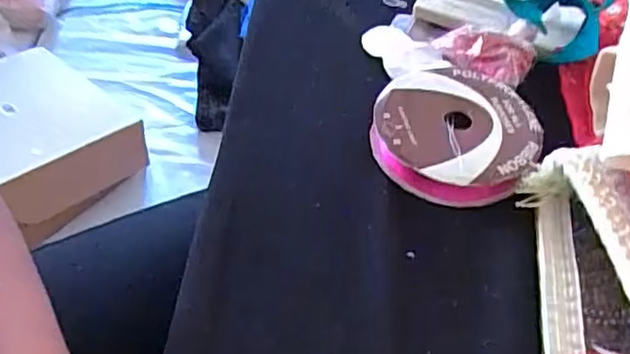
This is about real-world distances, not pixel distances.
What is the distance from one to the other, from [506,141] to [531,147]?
0.050 feet

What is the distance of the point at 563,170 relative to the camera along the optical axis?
0.34 meters

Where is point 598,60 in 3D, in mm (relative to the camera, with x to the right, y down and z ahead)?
(176, -72, 392)

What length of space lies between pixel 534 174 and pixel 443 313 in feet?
0.31

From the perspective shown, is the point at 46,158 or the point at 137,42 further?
the point at 137,42

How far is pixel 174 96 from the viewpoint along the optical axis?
1181 millimetres

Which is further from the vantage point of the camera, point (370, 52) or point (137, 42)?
point (137, 42)

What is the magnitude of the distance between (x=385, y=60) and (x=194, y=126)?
753 millimetres

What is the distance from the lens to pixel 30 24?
128.3cm

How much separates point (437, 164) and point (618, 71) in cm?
11.3

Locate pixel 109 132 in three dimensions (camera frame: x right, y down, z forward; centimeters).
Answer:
(-32.3, -7.0, 99.2)

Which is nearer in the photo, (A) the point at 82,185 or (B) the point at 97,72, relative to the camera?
(A) the point at 82,185

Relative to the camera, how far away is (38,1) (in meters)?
1.32

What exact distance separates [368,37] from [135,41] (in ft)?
3.13

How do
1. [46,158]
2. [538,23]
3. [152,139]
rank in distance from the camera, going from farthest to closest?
[152,139]
[46,158]
[538,23]

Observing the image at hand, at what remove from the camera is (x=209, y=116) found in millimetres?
1154

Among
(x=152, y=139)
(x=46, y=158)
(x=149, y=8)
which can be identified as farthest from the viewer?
(x=149, y=8)

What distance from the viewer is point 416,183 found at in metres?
0.36

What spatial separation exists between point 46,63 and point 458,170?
36.07 inches

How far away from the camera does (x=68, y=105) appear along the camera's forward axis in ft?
3.29

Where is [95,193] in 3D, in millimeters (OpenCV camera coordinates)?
(-344, 26, 990)

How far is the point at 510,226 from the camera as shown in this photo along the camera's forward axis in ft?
1.11

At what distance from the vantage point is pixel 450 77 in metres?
0.40
